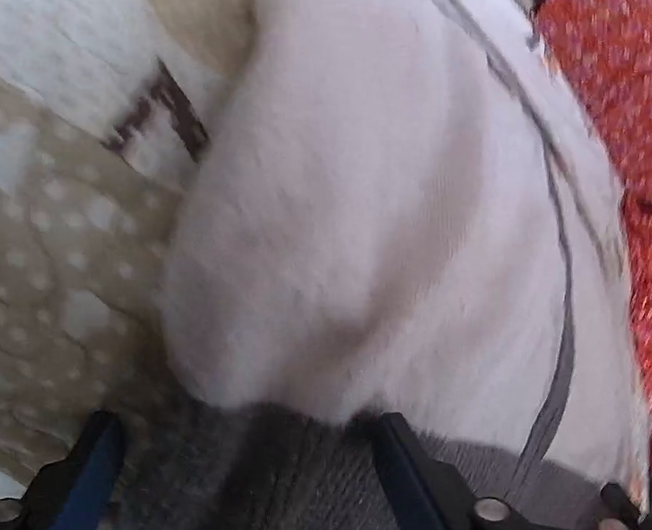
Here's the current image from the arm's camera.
1. What distance is pixel [359, 278] from the camera at in mm? Format: JSON
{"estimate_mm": 123}
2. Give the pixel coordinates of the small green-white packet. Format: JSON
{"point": null}
3. What is the depth value of the pale pink sweater at [388, 193] in mm? Format: JSON
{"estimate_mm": 137}
